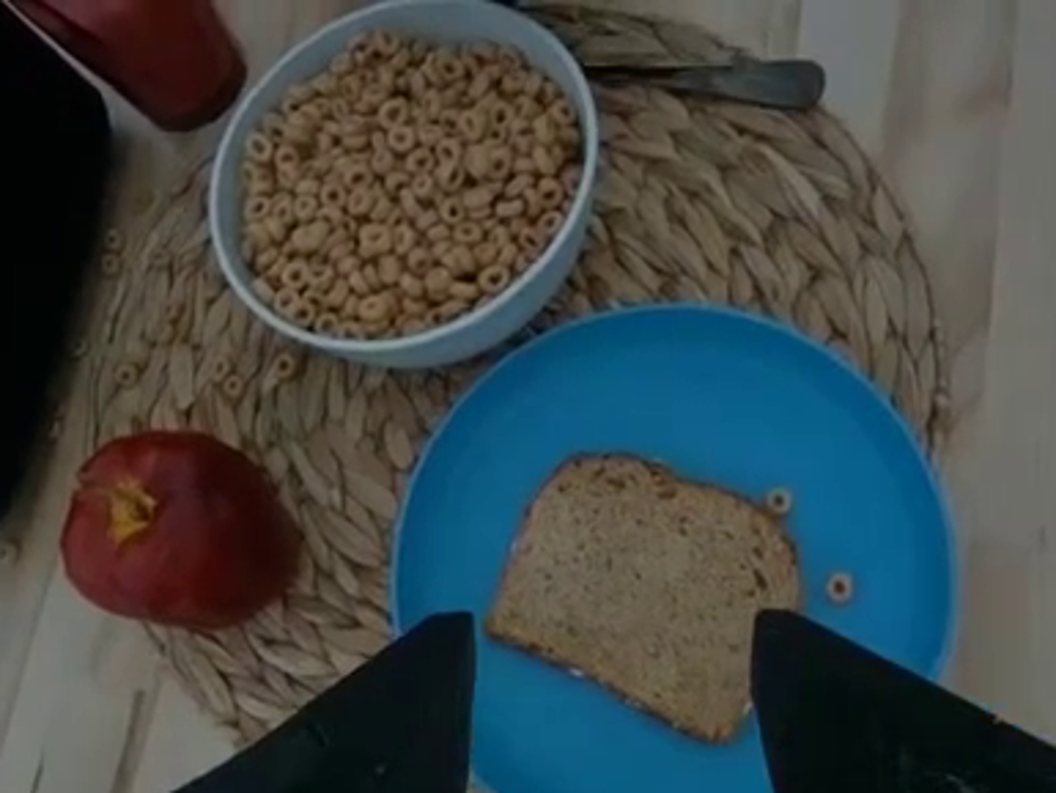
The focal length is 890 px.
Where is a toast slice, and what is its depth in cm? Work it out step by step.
Location: (648, 588)
Opposite edges: (602, 685), (700, 485)
Size in pixels = sqrt((700 - 602)^2 + (685 - 485)^2) = 223 px
Physical size ≈ 8.4 cm
Depth = focal length * physical size / size in pixels = 890 * 8.4 / 223 = 33.5 cm
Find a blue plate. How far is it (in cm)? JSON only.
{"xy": [870, 522], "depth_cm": 32.7}
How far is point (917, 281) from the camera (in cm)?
36.2
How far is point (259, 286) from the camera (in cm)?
33.1
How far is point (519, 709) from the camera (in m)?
0.329
